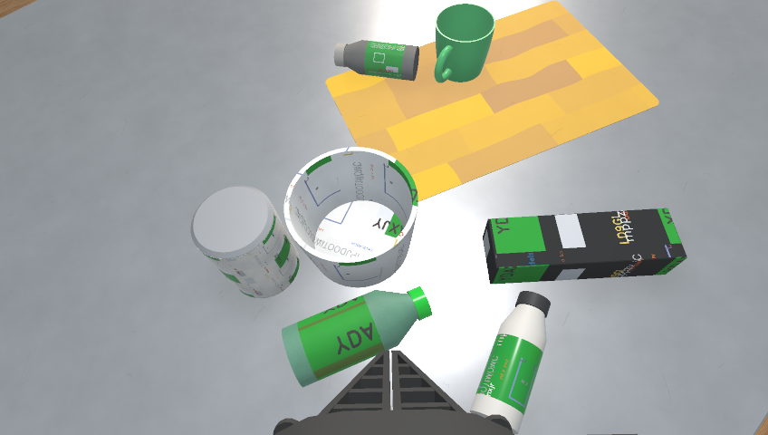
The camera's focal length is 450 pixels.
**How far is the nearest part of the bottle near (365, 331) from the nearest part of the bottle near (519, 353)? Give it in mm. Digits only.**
62

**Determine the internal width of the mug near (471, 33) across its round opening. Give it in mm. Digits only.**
71

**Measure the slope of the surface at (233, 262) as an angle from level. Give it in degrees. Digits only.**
89

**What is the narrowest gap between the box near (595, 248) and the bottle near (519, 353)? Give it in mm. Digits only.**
18

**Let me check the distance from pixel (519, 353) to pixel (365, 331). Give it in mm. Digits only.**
135

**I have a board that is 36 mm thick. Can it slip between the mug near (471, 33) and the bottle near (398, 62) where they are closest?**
no

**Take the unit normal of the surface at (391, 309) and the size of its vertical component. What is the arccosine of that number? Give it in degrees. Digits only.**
30

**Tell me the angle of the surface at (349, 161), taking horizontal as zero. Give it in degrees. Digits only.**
85

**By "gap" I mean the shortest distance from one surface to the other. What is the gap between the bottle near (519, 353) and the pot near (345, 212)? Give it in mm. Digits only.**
114

